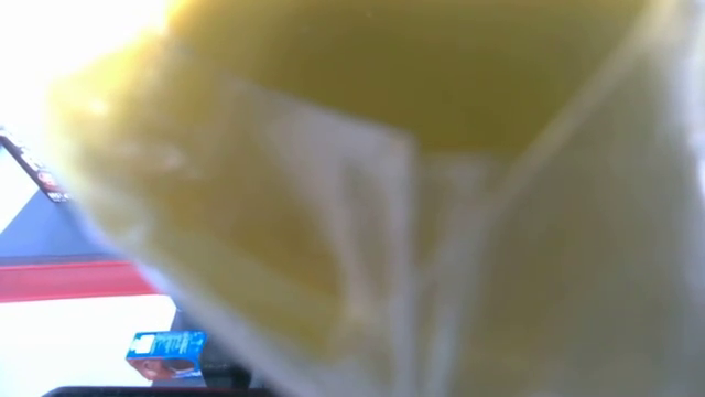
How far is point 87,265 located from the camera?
1.171 feet

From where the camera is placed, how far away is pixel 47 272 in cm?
35.7

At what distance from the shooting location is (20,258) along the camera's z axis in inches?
14.12

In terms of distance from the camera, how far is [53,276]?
359mm

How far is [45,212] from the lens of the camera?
1.330ft

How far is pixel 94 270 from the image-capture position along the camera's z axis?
359 mm
